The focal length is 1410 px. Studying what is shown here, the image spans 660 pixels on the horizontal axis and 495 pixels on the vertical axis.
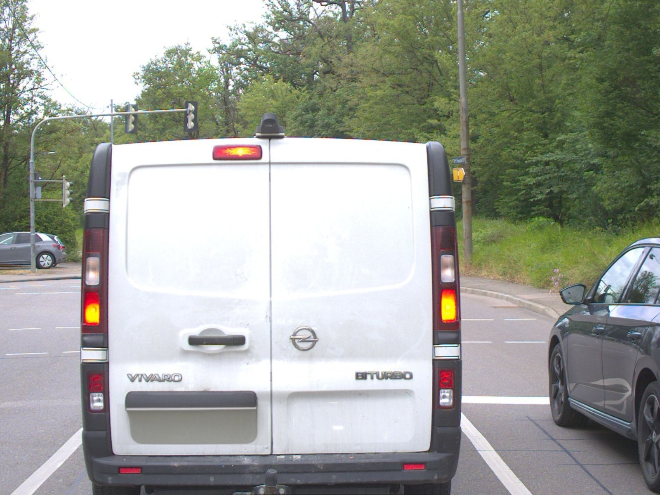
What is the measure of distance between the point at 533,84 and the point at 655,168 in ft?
30.6

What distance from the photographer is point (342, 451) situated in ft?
21.5

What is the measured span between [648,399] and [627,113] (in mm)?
27114

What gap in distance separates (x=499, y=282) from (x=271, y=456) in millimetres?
26794

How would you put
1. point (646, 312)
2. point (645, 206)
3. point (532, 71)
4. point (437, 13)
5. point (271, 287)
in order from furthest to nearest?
point (437, 13), point (532, 71), point (645, 206), point (646, 312), point (271, 287)

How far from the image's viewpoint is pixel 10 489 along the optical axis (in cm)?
820

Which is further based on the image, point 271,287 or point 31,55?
point 31,55

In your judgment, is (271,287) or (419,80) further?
(419,80)

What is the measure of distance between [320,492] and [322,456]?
0.17 metres

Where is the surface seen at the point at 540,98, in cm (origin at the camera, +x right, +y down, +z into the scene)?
(665, -468, 4469)

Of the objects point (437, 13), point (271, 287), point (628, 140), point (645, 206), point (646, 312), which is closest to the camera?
point (271, 287)

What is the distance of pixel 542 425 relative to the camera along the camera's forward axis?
10928 millimetres

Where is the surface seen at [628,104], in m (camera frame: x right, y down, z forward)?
(7.25, -3.45, 34.42)

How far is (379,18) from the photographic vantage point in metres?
79.7

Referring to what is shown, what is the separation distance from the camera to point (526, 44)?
4332cm

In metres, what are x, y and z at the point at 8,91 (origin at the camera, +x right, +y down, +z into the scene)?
(-15.31, -7.39, 67.17)

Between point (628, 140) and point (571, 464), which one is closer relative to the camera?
point (571, 464)

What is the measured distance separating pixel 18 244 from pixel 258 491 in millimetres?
52588

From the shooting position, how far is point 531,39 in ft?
142

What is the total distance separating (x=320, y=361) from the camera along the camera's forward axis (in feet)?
21.6

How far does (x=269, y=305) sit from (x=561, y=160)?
35.8 m

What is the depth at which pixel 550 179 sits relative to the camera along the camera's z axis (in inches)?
1659

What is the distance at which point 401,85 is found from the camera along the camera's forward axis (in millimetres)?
69732
